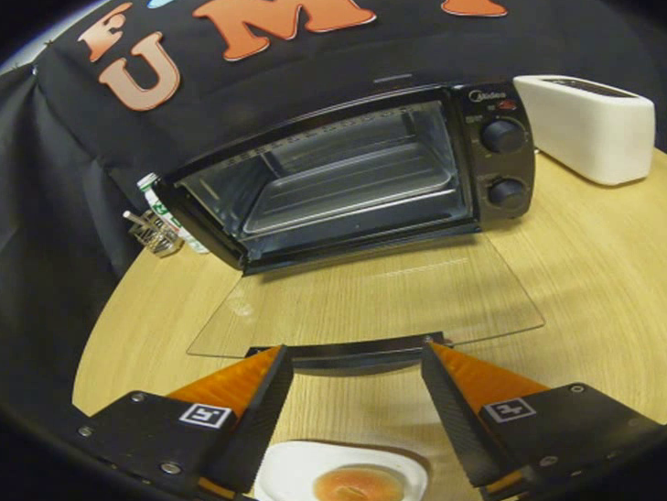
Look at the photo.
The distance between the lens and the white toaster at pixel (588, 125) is 215 mm.
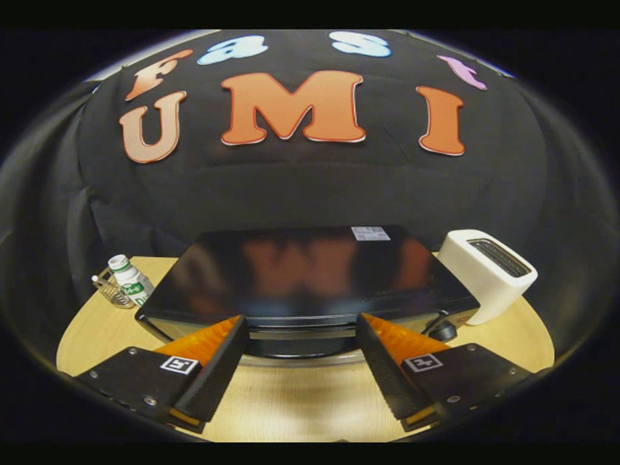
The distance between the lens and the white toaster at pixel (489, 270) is 264 mm.
